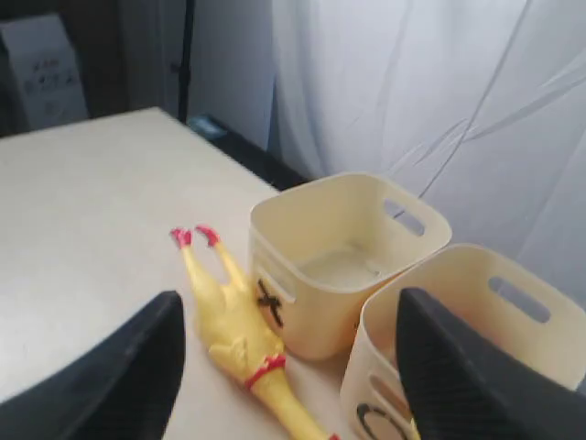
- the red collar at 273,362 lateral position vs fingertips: 0.6 inches left
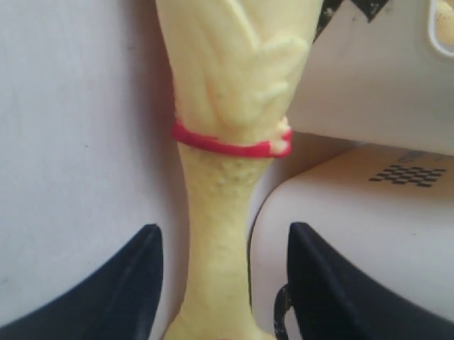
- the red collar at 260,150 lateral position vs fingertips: 0.5 inches right
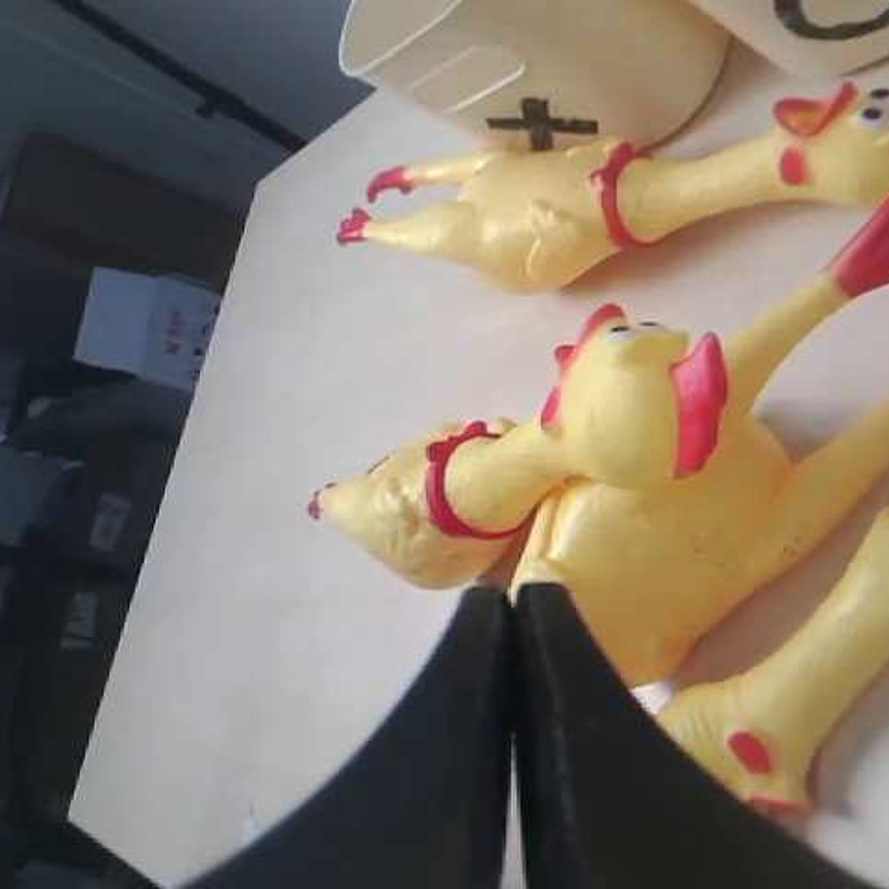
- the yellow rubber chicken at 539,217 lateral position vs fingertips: 0.7 inches right
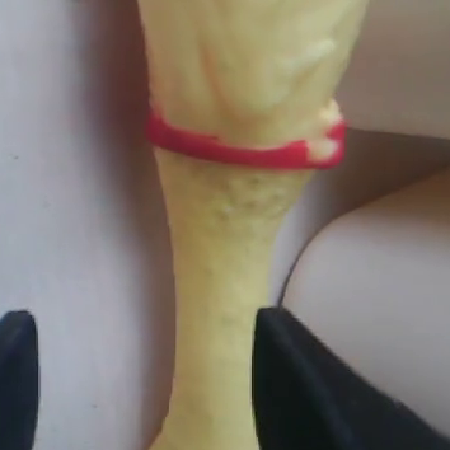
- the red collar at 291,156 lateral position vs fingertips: 1.2 inches right
